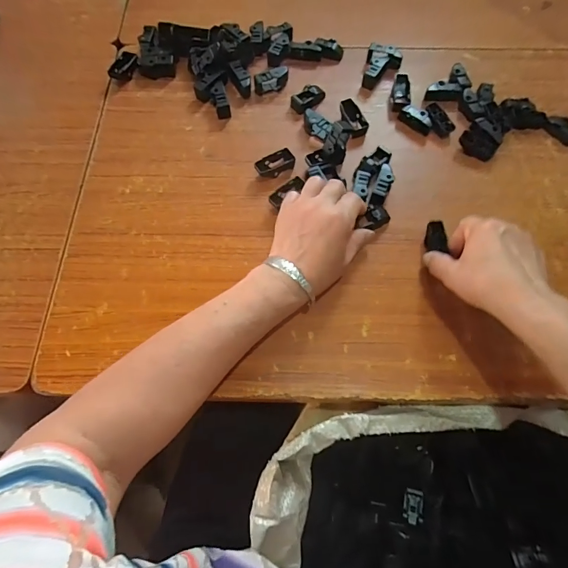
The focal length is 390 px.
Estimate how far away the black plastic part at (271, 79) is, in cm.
53.5
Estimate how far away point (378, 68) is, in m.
0.539
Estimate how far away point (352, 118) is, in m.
0.506
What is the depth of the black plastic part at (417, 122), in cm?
51.0
